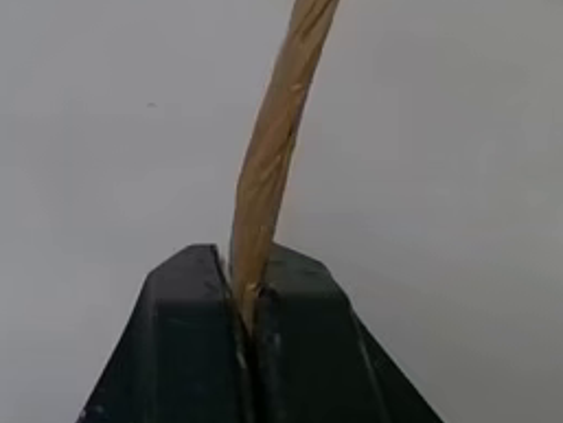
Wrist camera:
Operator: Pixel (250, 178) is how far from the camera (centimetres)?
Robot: Close to 9 cm.
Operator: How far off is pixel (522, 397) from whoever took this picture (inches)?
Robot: 4 in from the camera.
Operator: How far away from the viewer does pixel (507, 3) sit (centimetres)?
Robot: Maybe 11 cm.
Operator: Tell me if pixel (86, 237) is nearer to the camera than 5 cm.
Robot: nope
